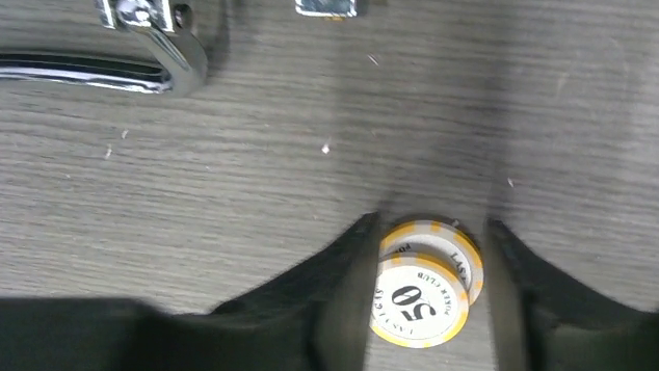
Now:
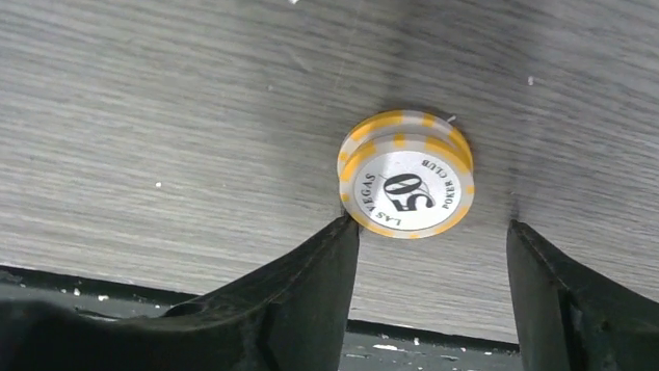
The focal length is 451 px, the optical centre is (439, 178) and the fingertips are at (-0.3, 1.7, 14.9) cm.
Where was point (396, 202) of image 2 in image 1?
[405, 312]
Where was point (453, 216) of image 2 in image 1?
[456, 322]
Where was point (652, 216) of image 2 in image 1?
out of view
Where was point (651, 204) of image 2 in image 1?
out of view
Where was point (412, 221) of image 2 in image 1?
[422, 330]
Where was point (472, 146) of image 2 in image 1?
[478, 245]
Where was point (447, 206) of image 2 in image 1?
[448, 312]
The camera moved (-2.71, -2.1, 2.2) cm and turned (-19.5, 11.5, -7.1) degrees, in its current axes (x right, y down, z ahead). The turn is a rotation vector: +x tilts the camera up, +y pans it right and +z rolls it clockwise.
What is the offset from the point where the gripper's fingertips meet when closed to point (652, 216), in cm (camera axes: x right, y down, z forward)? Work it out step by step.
Same point in image 1: out of view, so can't triangulate
Estimated depth ~ 15.2 cm
Right of the camera = (x - centre x) * depth / focal length = (652 - 439) * 15.2 / 451 = 7.2 cm
Down from the camera = (y - centre y) * depth / focal length = (216 - 178) * 15.2 / 451 = 1.3 cm
Offset = (right, down, depth) - fingertips = (7.2, 1.3, 15.2) - (-0.3, 1.7, 14.9) = (7.5, -0.4, 0.3) cm
Is that point where the fingertips would close? no
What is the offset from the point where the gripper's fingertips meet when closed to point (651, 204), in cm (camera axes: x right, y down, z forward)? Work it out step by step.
Same point in image 1: out of view, so can't triangulate
Estimated depth ~ 14.8 cm
Right of the camera = (x - centre x) * depth / focal length = (651 - 439) * 14.8 / 451 = 7.0 cm
Down from the camera = (y - centre y) * depth / focal length = (204 - 178) * 14.8 / 451 = 0.9 cm
Offset = (right, down, depth) - fingertips = (7.0, 0.9, 14.8) - (-0.3, 1.7, 14.9) = (7.3, -0.8, -0.1) cm
Is that point where the fingertips would close? no
